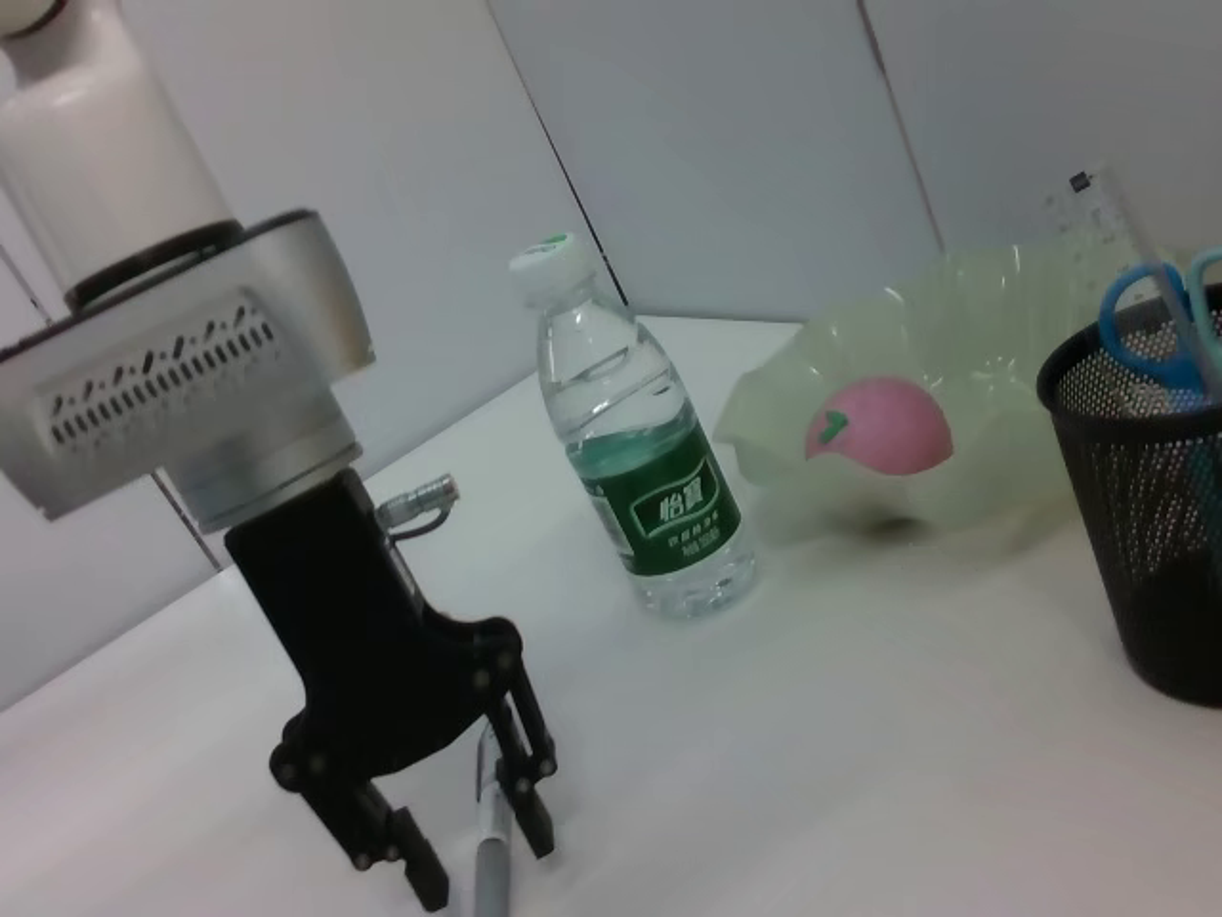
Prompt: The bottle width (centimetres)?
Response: I'd estimate 5.8 cm.

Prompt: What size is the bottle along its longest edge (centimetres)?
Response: I make the bottle about 18.0 cm.

